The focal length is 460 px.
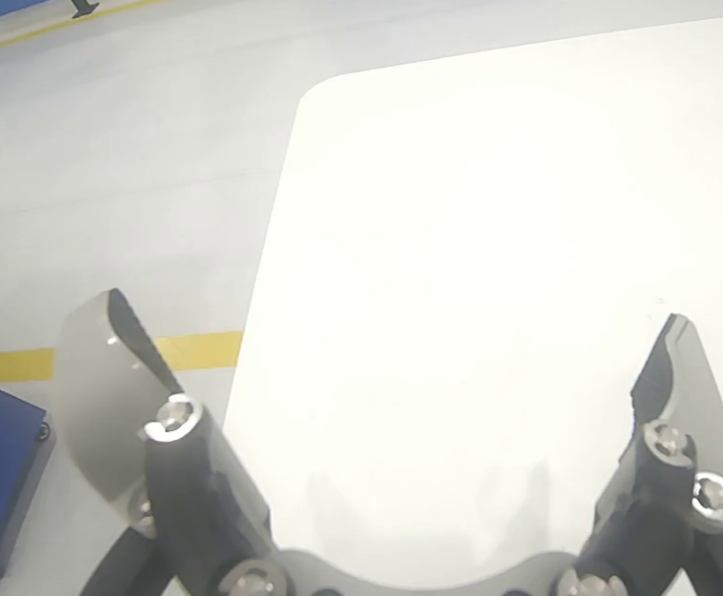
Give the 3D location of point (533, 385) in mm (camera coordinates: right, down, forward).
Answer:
(108, 55, 275)

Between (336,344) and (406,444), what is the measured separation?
0.09 m

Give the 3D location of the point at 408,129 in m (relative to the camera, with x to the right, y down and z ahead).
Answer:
(0.046, -0.167, 0.452)

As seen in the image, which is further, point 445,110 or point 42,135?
point 42,135

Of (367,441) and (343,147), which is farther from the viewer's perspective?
(343,147)

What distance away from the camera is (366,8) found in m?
2.14

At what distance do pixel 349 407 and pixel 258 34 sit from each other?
7.956 ft

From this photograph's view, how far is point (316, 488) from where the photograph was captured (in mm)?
279

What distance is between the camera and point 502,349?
0.965 ft

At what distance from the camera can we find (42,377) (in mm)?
1450

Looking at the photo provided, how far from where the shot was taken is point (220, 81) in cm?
209.7

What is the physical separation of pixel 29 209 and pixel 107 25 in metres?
1.57

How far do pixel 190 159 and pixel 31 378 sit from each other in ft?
3.00

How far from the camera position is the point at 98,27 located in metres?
2.86

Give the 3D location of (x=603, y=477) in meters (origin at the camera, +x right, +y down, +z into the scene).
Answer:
(0.133, 0.100, 0.234)

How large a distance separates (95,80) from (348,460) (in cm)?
280.0

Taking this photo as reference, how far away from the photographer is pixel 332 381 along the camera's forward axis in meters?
0.32

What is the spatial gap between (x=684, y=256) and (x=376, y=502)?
0.873 feet

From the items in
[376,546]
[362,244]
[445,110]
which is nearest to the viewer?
[376,546]

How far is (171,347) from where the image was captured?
1353 mm

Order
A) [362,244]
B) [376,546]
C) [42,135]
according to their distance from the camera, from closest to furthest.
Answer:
[376,546] → [362,244] → [42,135]

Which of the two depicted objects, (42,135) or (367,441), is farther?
(42,135)

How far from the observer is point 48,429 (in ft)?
4.15
